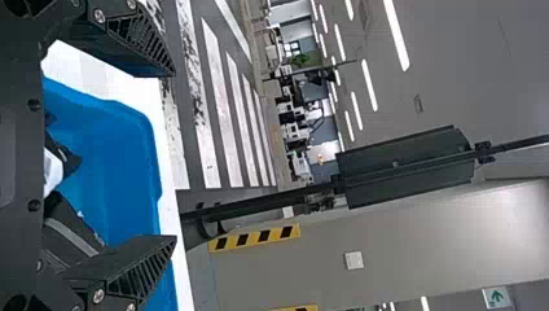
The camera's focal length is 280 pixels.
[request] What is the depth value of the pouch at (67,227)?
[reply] ~0.27 m
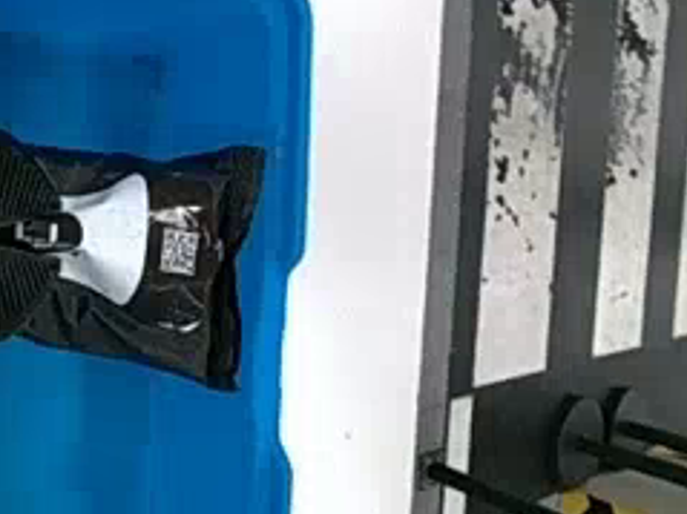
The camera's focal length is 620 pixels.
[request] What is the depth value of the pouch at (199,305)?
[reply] ~0.23 m
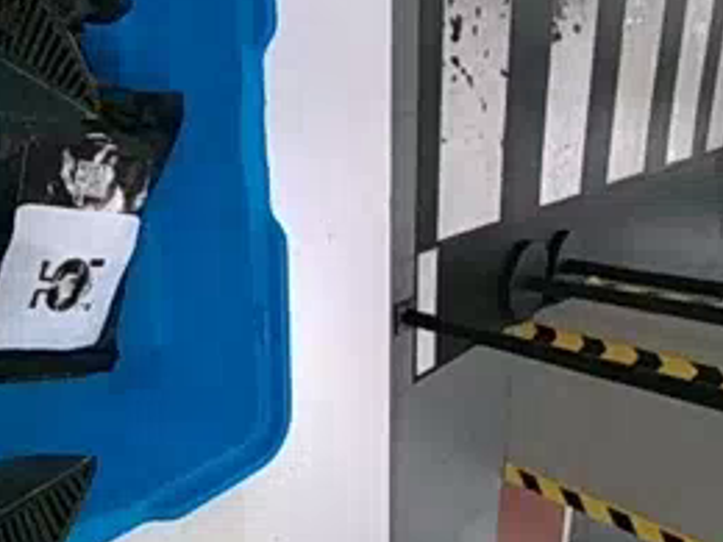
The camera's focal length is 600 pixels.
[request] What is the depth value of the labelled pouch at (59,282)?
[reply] ~0.24 m
